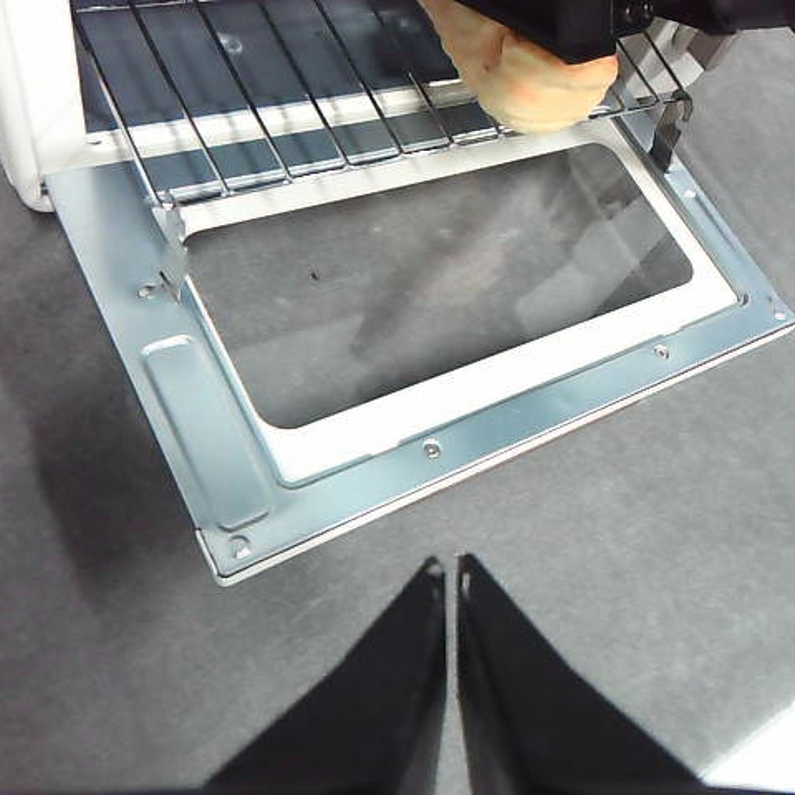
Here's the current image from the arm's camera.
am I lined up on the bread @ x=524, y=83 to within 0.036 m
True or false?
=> false
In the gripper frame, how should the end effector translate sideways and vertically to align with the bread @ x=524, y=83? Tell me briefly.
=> It's 2.8 cm to the right and 8.4 cm up.
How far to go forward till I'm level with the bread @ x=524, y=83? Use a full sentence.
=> The approach-axis offset between the TCP and the bread @ x=524, y=83 is 20.6 cm.
